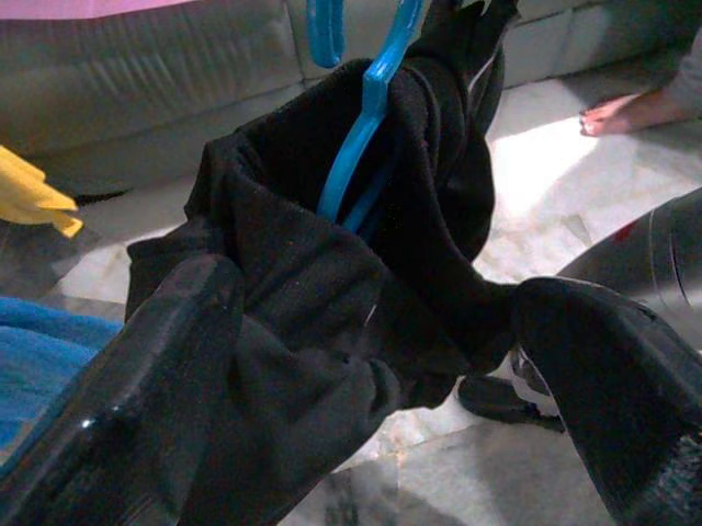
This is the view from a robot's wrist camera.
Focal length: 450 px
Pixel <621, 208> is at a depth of 0.90 metres.
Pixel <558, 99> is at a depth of 1.03 metres.
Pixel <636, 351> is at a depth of 0.07 metres.
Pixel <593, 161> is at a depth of 0.95 metres.
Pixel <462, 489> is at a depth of 0.67 metres.
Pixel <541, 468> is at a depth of 0.67 metres.
